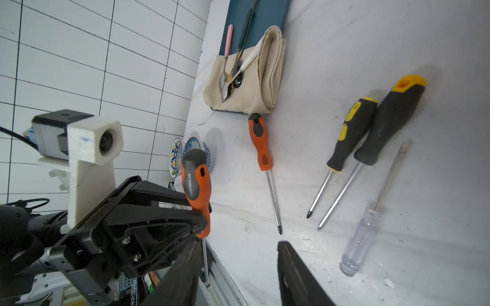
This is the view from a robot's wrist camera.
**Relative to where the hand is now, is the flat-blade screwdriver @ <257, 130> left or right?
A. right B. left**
A.

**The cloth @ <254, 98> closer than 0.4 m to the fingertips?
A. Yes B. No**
A.

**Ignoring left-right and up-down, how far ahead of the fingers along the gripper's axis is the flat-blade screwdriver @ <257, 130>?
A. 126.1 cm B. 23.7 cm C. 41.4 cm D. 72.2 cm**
B.

